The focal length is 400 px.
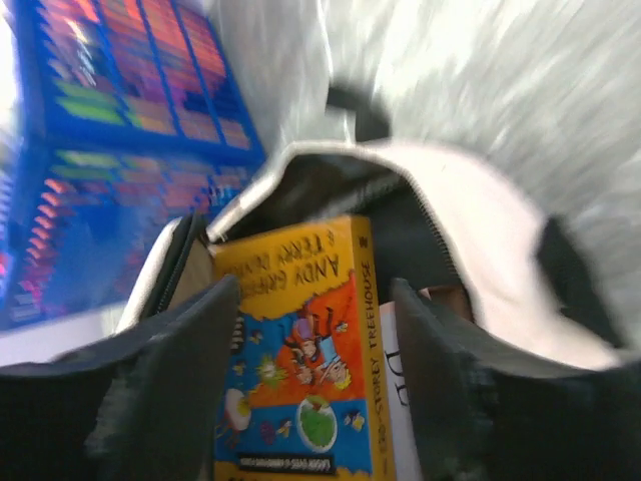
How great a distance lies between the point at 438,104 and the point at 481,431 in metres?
0.25

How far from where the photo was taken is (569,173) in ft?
0.70

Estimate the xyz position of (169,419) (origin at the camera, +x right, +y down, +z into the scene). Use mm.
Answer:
(-35, 40, 86)

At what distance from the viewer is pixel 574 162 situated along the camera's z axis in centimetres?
21.3

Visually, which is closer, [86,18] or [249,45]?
[86,18]

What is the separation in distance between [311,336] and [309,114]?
22.1cm

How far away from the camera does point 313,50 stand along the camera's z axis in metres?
0.35

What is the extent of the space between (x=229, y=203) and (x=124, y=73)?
0.16 metres

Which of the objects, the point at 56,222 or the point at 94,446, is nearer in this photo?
the point at 94,446

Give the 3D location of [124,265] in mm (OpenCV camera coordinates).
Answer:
(-224, 29, 429)

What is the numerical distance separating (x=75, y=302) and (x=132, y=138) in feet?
0.86

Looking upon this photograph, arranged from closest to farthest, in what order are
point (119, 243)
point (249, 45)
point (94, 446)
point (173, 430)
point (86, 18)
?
point (94, 446) < point (173, 430) < point (86, 18) < point (119, 243) < point (249, 45)

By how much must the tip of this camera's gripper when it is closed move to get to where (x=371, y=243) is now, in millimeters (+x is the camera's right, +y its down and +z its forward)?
(28, -16, 64)

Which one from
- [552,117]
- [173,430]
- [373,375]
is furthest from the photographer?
[552,117]

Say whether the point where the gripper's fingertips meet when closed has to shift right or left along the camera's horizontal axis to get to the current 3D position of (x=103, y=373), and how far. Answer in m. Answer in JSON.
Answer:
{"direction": "left", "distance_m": 0.031}

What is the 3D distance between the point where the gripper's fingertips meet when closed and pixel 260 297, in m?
0.09

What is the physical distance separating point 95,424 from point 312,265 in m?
0.16

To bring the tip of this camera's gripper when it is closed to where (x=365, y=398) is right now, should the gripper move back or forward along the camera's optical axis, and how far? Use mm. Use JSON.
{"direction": "forward", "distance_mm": 40}

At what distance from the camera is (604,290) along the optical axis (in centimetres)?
20.4

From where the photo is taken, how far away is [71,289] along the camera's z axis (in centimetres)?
41.1

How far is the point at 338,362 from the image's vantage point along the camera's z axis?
7.88 inches

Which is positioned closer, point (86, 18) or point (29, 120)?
point (29, 120)

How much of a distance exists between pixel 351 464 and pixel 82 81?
0.964 ft

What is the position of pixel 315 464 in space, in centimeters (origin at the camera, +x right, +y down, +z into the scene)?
(-0.7, 11.7, 20.2)

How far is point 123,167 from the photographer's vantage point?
0.30 metres

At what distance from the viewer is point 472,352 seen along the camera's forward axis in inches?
3.09

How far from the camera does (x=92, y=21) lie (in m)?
0.31
